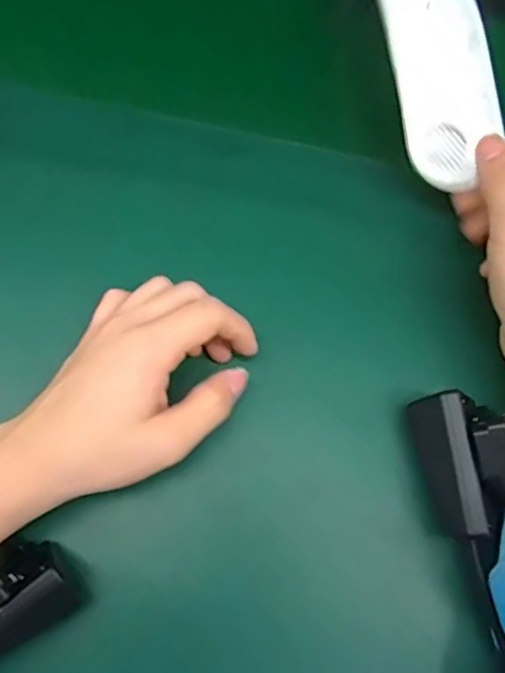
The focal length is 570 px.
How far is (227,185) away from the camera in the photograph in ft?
1.205

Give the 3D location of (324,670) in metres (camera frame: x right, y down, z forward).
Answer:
(0.037, 0.172, 0.292)

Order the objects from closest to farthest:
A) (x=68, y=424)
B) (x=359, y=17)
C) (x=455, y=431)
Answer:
(x=68, y=424) → (x=455, y=431) → (x=359, y=17)

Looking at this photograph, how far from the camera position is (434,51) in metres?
0.339

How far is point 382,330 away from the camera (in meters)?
0.338

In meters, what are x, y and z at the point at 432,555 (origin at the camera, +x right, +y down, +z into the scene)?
(0.093, 0.113, 0.296)

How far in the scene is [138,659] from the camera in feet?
0.997

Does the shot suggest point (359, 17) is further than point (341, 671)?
Yes

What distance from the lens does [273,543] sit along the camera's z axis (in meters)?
0.325

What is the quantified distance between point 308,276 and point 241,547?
0.549ft

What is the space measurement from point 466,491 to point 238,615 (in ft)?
0.469

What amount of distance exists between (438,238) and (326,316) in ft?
0.257

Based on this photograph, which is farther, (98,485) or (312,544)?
(312,544)

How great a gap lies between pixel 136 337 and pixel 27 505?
0.090 meters

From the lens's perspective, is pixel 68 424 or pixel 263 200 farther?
pixel 263 200

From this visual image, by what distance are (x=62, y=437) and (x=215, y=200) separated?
18.8 centimetres

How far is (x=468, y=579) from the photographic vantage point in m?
0.284

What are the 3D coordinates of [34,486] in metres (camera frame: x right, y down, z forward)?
(-0.097, 0.067, 0.247)

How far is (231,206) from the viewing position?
366 mm

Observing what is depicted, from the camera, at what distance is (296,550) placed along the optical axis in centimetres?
32.2

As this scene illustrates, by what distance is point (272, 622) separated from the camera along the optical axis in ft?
1.015

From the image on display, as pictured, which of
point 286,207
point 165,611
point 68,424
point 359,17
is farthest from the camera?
point 359,17

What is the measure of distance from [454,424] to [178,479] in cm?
15.8
